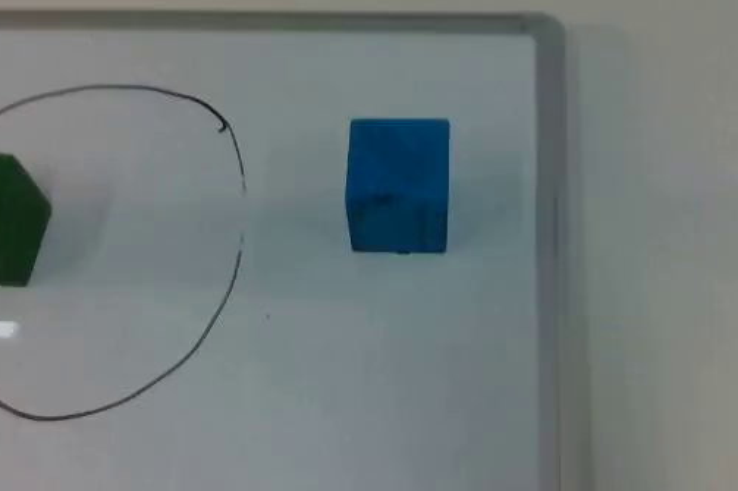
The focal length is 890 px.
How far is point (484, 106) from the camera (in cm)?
50.4
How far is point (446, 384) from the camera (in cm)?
42.4
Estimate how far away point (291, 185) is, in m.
0.483
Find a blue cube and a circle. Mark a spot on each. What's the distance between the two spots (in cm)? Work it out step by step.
Blue cube: at (399, 186), depth ≈ 41.7 cm
Circle: at (241, 232), depth ≈ 47.0 cm
Gap in the image plane ≈ 8.6 cm
Depth gap = 47.0 - 41.7 = 5.3 cm
Distance = sqrt(gap in the image plane^2 + depth gap^2) = sqrt(8.6^2 + 5.3^2) = 10.1 cm
